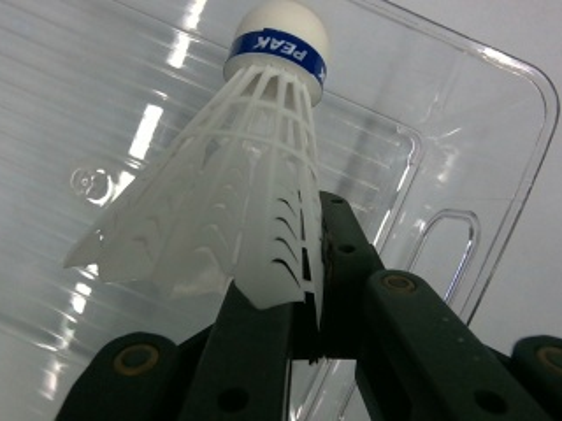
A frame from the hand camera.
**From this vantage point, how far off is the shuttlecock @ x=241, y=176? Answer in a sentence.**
Looking through the camera, the shuttlecock @ x=241, y=176 is about 8 centimetres away.

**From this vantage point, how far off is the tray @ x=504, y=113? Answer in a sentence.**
Looking through the camera, the tray @ x=504, y=113 is about 17 centimetres away.

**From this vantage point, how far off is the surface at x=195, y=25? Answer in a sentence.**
Looking through the camera, the surface at x=195, y=25 is about 16 centimetres away.

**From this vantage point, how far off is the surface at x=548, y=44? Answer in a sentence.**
Looking through the camera, the surface at x=548, y=44 is about 17 centimetres away.

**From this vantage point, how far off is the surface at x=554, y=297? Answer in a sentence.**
Looking through the camera, the surface at x=554, y=297 is about 17 centimetres away.

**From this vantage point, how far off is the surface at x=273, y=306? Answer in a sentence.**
Looking through the camera, the surface at x=273, y=306 is about 7 centimetres away.

